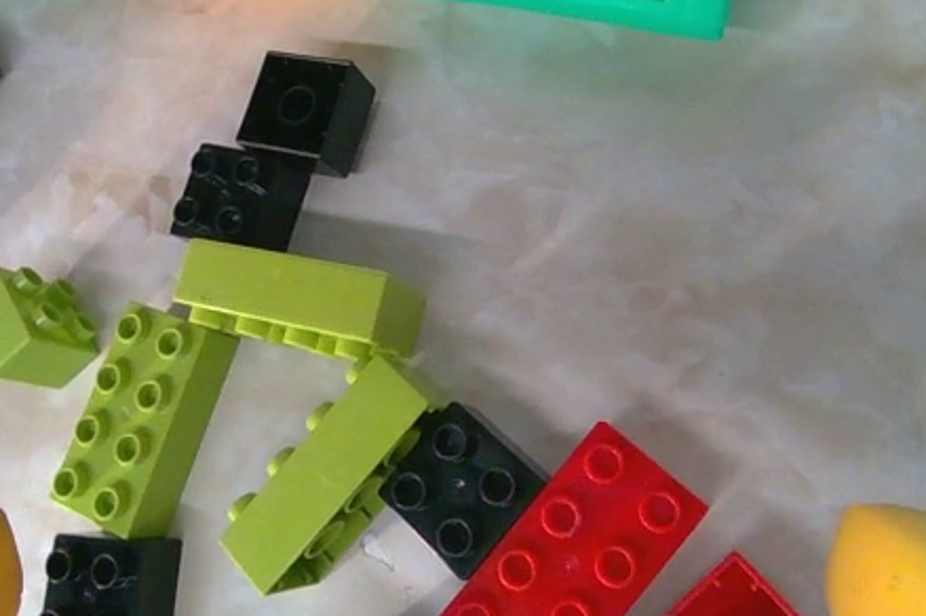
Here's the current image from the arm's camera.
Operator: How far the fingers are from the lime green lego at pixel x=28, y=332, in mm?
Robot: Approx. 199 mm
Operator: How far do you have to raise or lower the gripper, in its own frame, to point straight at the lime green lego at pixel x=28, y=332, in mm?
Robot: Down: 64 mm
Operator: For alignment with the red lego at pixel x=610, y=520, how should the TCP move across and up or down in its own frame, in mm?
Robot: Right: 44 mm and down: 72 mm
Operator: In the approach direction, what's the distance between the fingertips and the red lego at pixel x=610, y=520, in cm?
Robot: Approx. 8 cm
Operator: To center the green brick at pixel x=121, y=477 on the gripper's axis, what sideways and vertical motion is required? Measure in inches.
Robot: Left: 3 in and down: 4 in
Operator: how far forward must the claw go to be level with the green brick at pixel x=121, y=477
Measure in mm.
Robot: Approx. 117 mm
